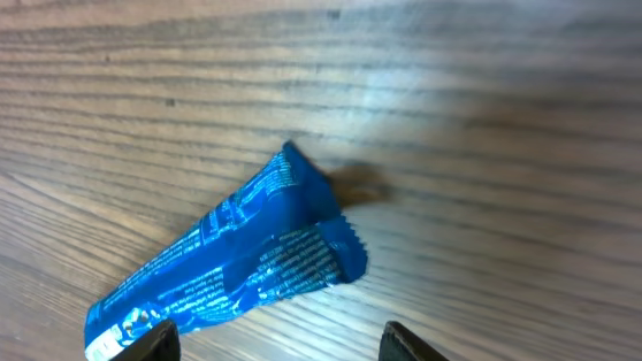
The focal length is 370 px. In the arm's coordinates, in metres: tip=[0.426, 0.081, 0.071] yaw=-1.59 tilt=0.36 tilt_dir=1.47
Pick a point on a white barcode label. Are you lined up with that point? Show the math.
White barcode label: at (102, 348)
Going straight down, the gripper lands at: (322, 258)
Error right in the image ≈ -0.114 m
Error up in the image ≈ -0.076 m
Image right, in the arm's axes = (cos(yaw), sin(yaw)) = (cos(-1.59), sin(-1.59)) = (-0.019, -1.000)
Image up, in the arm's axes = (-sin(yaw), cos(yaw)) = (1.000, -0.019)
Move = error right × image right + error up × image up = -0.114 × (-0.019, -1.000) + (-0.076) × (1.000, -0.019) = (-0.074, 0.115) m
New position = tip + move = (0.426, 0.081) + (-0.074, 0.115) = (0.352, 0.196) m
Length of the move = √((-0.074)² + 0.115²) = 0.137 m
Lined up (within 0.02 m)? 0.137 ≥ 0.02, so no
